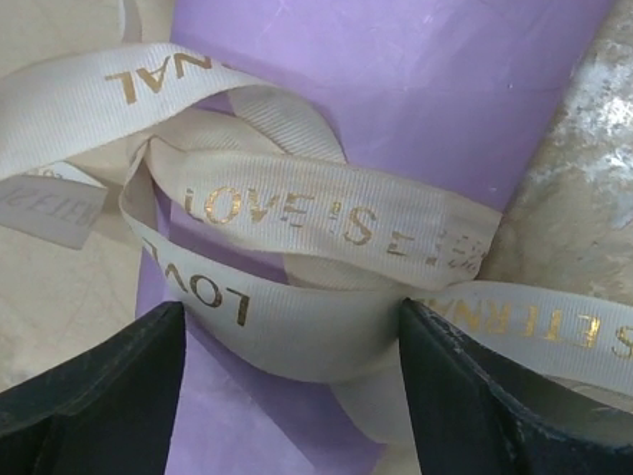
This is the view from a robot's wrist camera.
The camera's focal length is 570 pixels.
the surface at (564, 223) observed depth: 7 in
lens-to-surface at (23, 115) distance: 5 in
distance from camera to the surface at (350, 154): 5 in
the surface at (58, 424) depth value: 3 in
